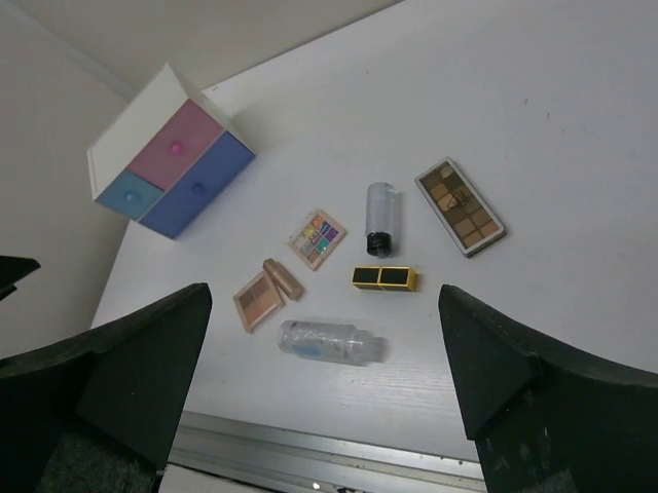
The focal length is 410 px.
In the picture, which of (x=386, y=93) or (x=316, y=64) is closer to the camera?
(x=386, y=93)

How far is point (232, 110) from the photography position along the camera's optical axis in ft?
2.79

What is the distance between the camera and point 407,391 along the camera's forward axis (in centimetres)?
42.0

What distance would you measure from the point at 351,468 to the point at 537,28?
0.59 m

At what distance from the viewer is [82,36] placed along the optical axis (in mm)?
869

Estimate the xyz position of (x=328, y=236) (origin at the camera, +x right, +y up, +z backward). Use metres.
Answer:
(-0.013, 0.009, -0.560)

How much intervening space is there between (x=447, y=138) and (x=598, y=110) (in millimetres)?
168

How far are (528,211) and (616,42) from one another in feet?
0.77

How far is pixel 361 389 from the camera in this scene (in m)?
0.45

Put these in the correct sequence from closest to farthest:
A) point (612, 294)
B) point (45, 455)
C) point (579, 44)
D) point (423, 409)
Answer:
point (45, 455) < point (612, 294) < point (423, 409) < point (579, 44)

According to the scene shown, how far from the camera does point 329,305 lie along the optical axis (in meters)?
0.52

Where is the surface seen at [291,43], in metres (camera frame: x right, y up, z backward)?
(-0.098, 0.421, -0.844)

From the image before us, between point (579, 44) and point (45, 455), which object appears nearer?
point (45, 455)

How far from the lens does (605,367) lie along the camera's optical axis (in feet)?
0.25

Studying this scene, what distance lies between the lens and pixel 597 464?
62 mm

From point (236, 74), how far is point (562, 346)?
973mm

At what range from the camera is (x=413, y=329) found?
1.456 feet
